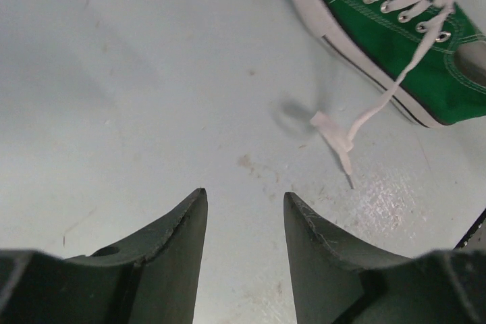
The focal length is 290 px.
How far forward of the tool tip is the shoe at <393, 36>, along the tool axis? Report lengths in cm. Looks like 14.7 centimetres.
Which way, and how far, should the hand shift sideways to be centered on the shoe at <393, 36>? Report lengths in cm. About 12.3 centimetres to the right, I think.
